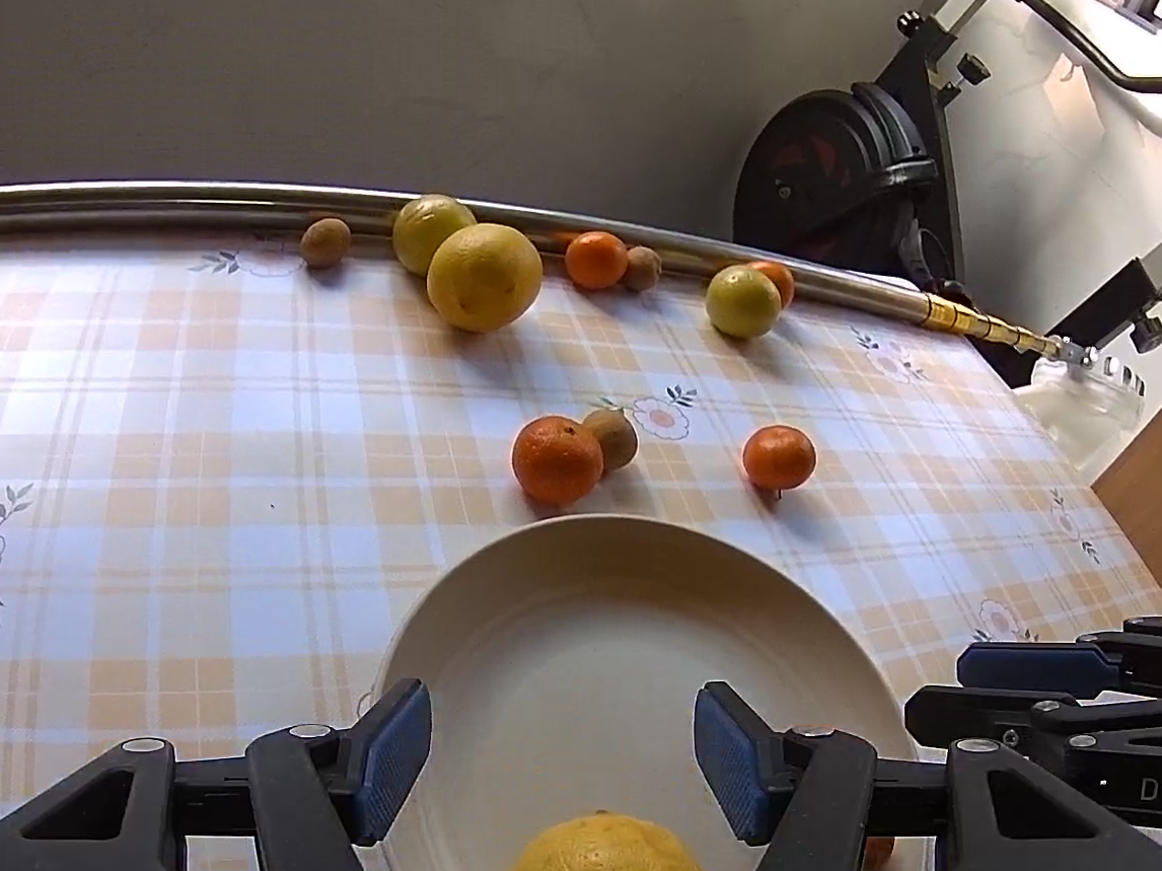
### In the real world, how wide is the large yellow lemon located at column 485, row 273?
0.057m

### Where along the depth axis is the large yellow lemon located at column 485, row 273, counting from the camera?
0.349m

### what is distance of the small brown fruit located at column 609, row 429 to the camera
0.332m

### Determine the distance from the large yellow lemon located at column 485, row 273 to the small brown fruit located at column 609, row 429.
0.098m

